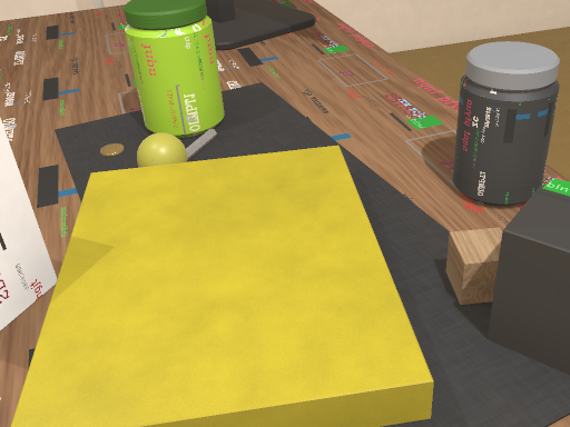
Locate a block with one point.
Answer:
[473, 264]

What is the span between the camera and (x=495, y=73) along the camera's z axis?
0.397m

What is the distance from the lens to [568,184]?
328 millimetres

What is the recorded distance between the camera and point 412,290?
37.8 centimetres

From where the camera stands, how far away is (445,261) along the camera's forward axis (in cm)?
39.9

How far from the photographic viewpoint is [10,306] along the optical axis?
15.08 inches

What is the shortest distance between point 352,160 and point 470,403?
0.850 feet

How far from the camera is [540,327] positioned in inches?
12.27

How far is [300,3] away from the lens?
95.2 centimetres

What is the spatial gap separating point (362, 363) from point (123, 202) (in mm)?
220

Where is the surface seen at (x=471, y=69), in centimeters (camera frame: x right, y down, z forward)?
(12.7, -9.8, 41.3)

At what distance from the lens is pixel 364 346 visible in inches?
12.01

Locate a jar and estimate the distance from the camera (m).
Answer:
[175,62], 0.535 m

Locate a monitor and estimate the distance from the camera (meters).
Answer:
[252, 10], 0.900 meters

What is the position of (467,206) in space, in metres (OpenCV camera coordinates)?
(0.136, -0.005, 0.454)
